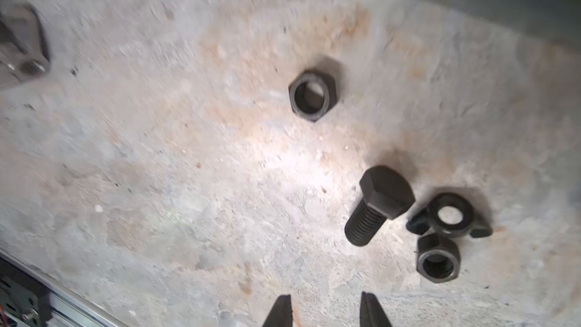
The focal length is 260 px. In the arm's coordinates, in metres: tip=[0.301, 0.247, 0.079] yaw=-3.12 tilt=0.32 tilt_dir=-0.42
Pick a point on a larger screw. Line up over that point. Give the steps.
Larger screw: at (386, 201)
Spot straight below the gripper: (349, 230)
Error right in the image ~ 0.018 m
Error up in the image ~ 0.024 m
Image right, in the arm's axes = (cos(yaw), sin(yaw)) = (cos(-3.12), sin(-3.12)) = (-1.000, -0.022)
Image up, in the arm's axes = (-sin(yaw), cos(yaw)) = (0.022, -1.000)
Move = error right * image right + error up * image up = 0.018 * (-1.000, -0.022) + 0.024 * (0.022, -1.000) = (-0.017, -0.024) m
Target = tip + move = (0.301, 0.247) + (-0.017, -0.024) = (0.284, 0.223) m
Length of the move = sqrt((-0.017)**2 + (-0.024)**2) = 0.029 m
Lined up before the move (within 0.02 m)? 0.029 >= 0.02, so no
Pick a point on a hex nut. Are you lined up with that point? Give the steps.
Hex nut: at (313, 97)
Spot straight below the gripper: (349, 230)
Error right in the image ~ -0.022 m
Error up in the image ~ 0.063 m
Image right, in the arm's axes = (cos(yaw), sin(yaw)) = (cos(-3.12), sin(-3.12)) = (-1.000, -0.022)
Image up, in the arm's axes = (-sin(yaw), cos(yaw)) = (0.022, -1.000)
Move = error right * image right + error up * image up = -0.022 * (-1.000, -0.022) + 0.063 * (0.022, -1.000) = (0.023, -0.063) m
Target = tip + move = (0.301, 0.247) + (0.023, -0.063) = (0.324, 0.184) m
Length of the move = sqrt(0.023**2 + (-0.063)**2) = 0.067 m
Lined up (within 0.02 m)? 0.067 >= 0.02, so no
